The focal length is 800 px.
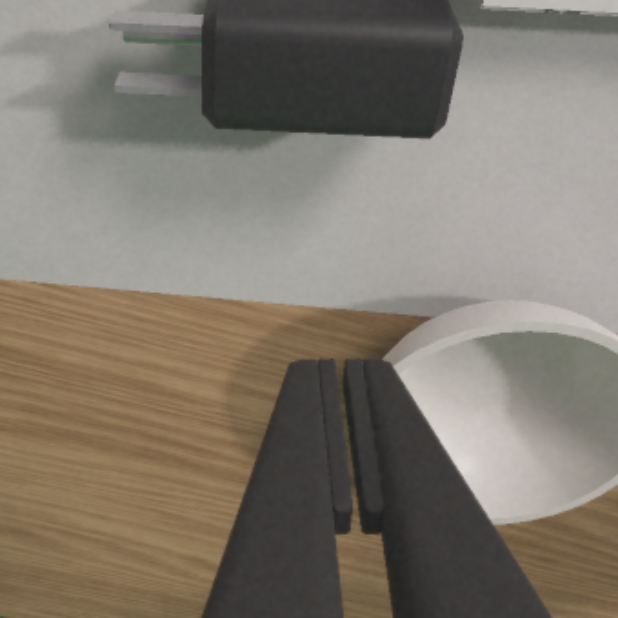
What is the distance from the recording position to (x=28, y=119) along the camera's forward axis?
0.182 m

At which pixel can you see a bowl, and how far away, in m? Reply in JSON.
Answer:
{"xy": [531, 404], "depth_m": 0.244}

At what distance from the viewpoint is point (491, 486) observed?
245mm

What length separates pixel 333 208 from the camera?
201 millimetres

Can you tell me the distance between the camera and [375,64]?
14.4 cm

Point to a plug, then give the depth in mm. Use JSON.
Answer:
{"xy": [311, 53], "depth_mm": 142}

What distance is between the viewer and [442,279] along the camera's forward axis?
217mm

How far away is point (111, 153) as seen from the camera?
0.620 ft

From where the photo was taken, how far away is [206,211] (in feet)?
0.659
